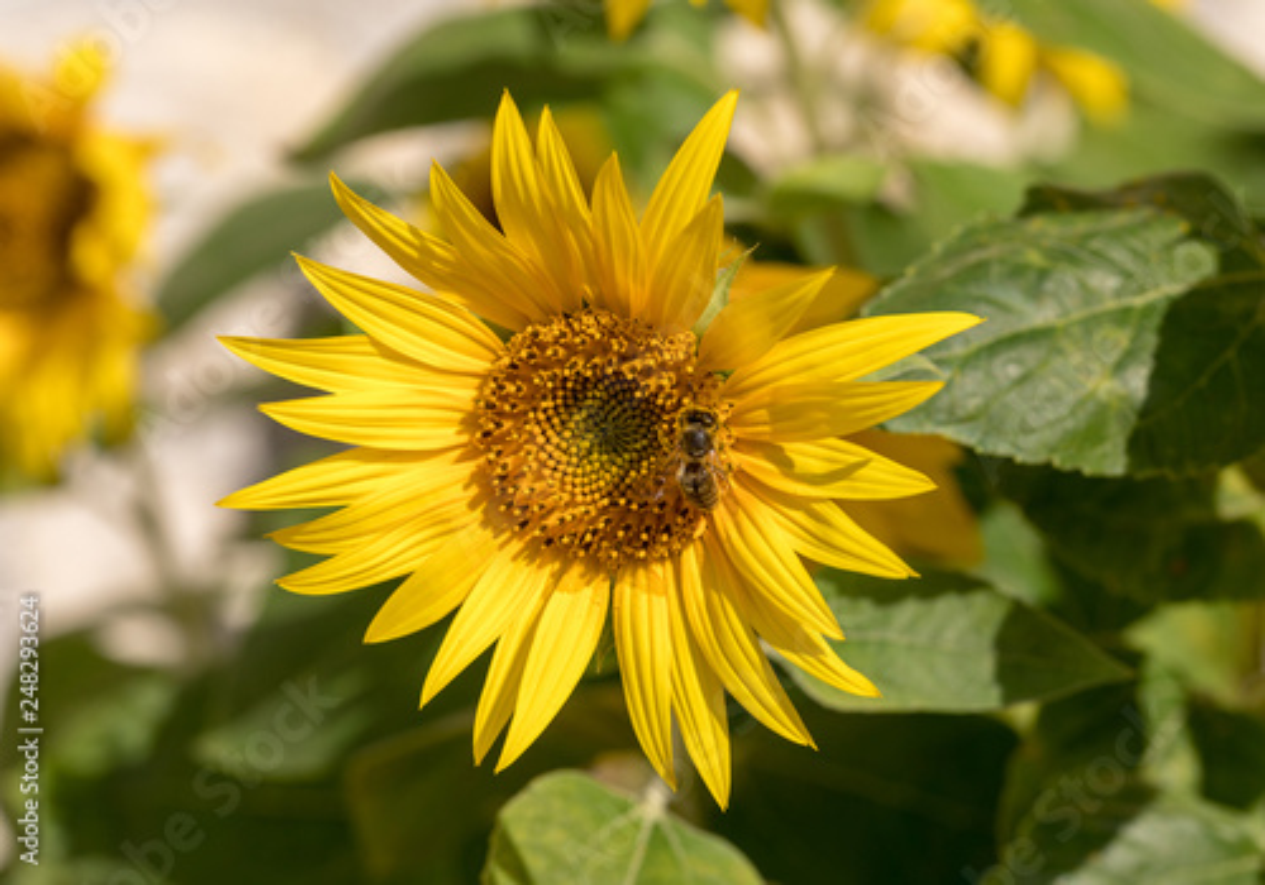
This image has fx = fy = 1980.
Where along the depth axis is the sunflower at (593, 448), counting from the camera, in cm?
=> 28.4 cm
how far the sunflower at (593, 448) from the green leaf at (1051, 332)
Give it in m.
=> 0.067 m
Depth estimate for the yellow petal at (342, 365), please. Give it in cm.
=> 27.0 cm
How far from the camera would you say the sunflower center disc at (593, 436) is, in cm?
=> 28.4 cm
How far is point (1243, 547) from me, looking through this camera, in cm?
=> 32.3 cm
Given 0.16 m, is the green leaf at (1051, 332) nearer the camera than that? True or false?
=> false
